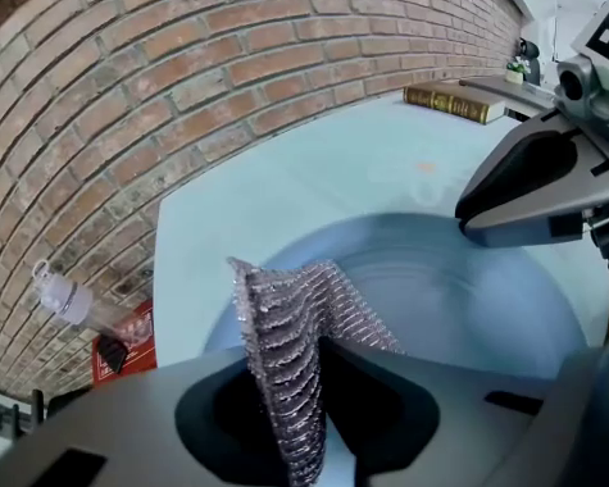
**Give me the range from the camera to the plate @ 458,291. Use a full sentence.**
Looking through the camera, the plate @ 458,291 is about 11.8 cm away.

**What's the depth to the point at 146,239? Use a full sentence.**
The distance from the camera to the point at 146,239 is 40.1 cm.

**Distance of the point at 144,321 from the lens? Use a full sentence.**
The image puts the point at 144,321 at a depth of 42.0 cm.

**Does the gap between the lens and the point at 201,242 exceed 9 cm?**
yep

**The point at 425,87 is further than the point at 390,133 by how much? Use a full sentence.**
In this image, the point at 425,87 is behind the point at 390,133 by roughly 5.4 cm.

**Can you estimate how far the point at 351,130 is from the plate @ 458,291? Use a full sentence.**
Measured in 3D, the distance from the plate @ 458,291 to the point at 351,130 is 35.3 cm.

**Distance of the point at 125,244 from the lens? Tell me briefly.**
The camera depth at the point at 125,244 is 37.3 cm.

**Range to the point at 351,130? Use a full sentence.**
From where the picture was taken, the point at 351,130 is about 35.3 cm away.

